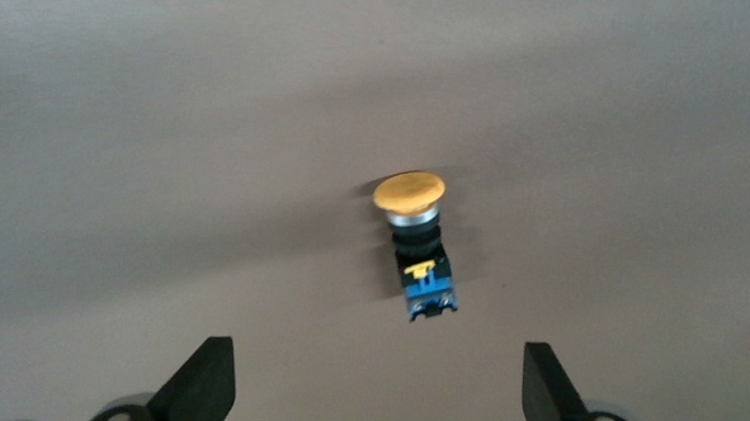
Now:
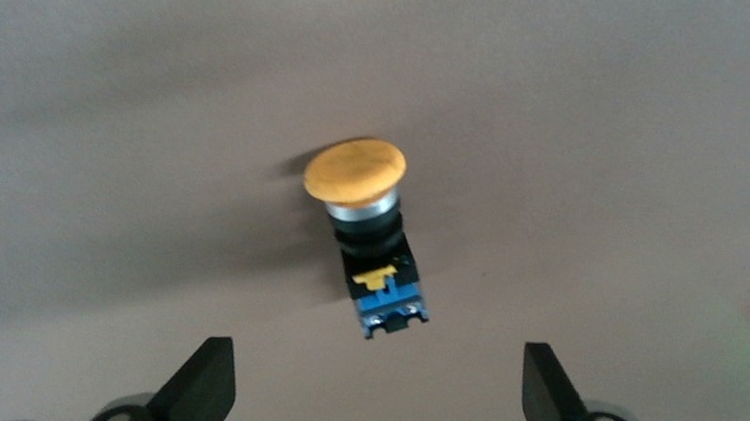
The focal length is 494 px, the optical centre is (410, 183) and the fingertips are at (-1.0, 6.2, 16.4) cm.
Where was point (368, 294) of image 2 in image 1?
[413, 283]
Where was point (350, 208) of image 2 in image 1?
[404, 217]
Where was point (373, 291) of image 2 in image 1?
[417, 279]
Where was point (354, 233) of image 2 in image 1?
[406, 236]
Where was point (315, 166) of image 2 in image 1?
[381, 188]
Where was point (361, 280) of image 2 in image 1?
[409, 270]
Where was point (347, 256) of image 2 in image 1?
[399, 255]
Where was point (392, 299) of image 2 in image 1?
[431, 289]
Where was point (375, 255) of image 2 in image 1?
[420, 254]
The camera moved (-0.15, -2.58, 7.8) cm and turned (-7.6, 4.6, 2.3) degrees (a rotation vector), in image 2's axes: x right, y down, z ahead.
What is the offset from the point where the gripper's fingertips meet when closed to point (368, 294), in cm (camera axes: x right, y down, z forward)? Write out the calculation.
Match in image 1: (413, 283)
Lens distortion: small
Without the rotation = (413, 283) rotated by (7.6, -4.6, -2.3) degrees = (376, 217)
Parallax in y = 217 - 294 = -77 px
Pixels from centre = 217 - 183 = 34 px
Depth = (focal length × move down - pixels from centre × move ahead) / parallax = (494 × (-2.58) - 34 × 7.8) / (-77) = (-1274.52 - 265.2) / (-77) = -1539.72 / (-77) = 20.0 cm
Right of the camera = (x - centre x) × depth / focal length = (368 - 410) × 20.0 / 494 = -1.7 cm
Down from the camera = (y - centre y) × depth / focal length = (294 - 183) × 20.0 / 494 = 4.5 cm
Offset = (right, down, depth) - fingertips = (-1.7, 4.5, 20.0) - (-1.0, 6.2, 16.4) = (-0.7, -1.7, 3.6) cm
Would the fingertips close on that exact spot? no
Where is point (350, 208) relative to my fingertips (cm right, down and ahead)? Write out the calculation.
Match in image 1: (404, 217)
Lens distortion: small
Without the rotation = (404, 217) rotated by (7.6, -4.6, -2.3) degrees = (364, 152)
Parallax in y = 152 - 208 = -56 px
Pixels from centre = 152 - 183 = -31 px
Depth = (focal length × move down - pixels from centre × move ahead) / parallax = (494 × (-2.58) - (-31) × 7.8) / (-56) = (-1274.52 - (-241.8)) / (-56) = -1032.72 / (-56) = 18.4 cm
Right of the camera = (x - centre x) × depth / focal length = (350 - 410) × 18.4 / 494 = -2.2 cm
Down from the camera = (y - centre y) × depth / focal length = (208 - 183) × 18.4 / 494 = 0.9 cm
Offset = (right, down, depth) - fingertips = (-2.2, 0.9, 18.4) - (-1.0, 6.2, 16.4) = (-1.2, -5.3, 2.0) cm
Would the fingertips close on that exact spot? no
